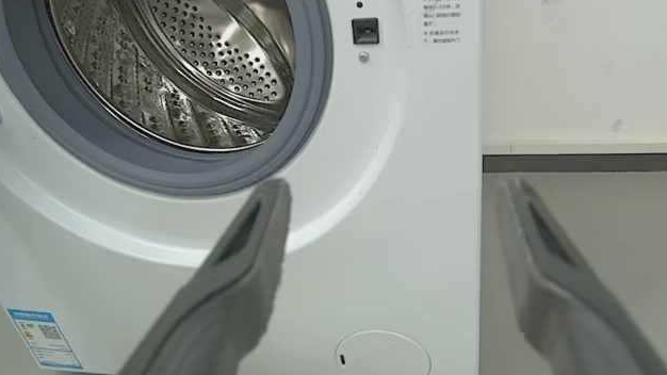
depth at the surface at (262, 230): 10 centimeters.
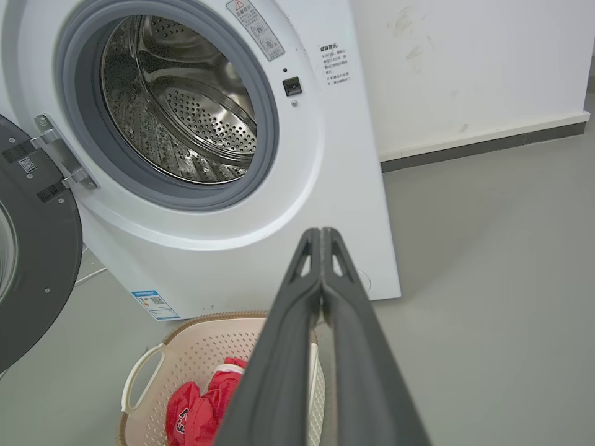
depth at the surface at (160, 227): 61 centimeters.
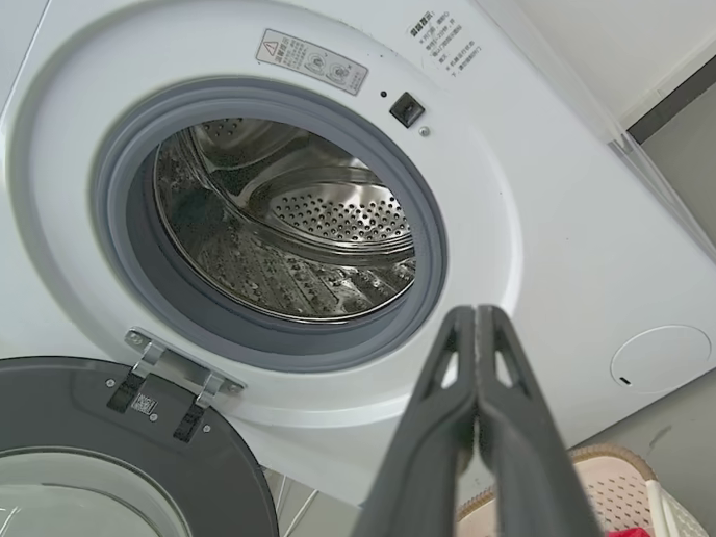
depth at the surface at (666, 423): 57 centimeters.
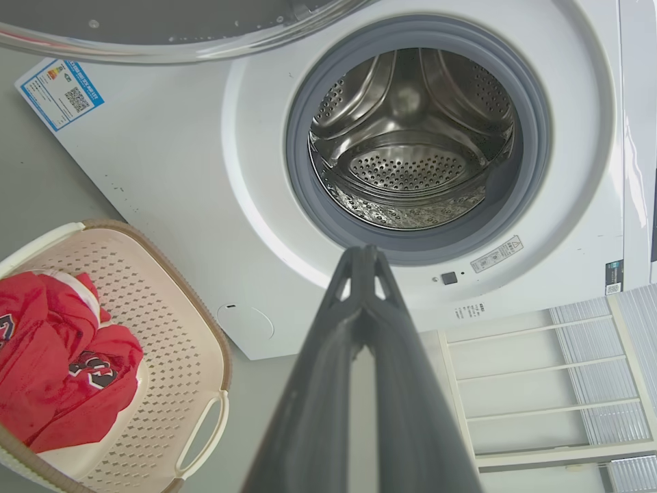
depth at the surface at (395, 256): 53 centimeters.
